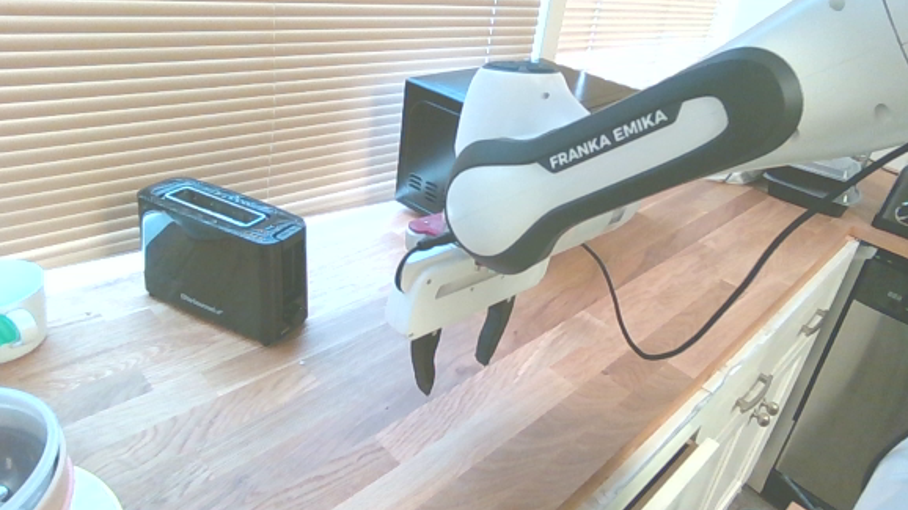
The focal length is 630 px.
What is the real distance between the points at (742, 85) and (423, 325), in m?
0.362
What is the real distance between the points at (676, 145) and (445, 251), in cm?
27.8
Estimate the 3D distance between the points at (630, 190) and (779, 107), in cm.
9.5
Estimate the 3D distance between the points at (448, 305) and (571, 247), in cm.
17.1
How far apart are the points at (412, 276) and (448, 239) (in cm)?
4.9
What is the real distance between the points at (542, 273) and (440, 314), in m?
0.147
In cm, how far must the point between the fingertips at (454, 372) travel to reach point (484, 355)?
4.1
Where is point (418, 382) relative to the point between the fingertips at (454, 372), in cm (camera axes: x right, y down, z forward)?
-3.5, 0.0, -3.5
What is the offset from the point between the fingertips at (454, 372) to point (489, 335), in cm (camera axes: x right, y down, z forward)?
3.8, -3.9, 1.0
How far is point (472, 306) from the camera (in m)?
0.625
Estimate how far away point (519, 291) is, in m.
0.677
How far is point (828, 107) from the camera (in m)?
0.339
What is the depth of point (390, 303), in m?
0.575
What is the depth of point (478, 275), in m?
0.615
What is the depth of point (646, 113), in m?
0.369
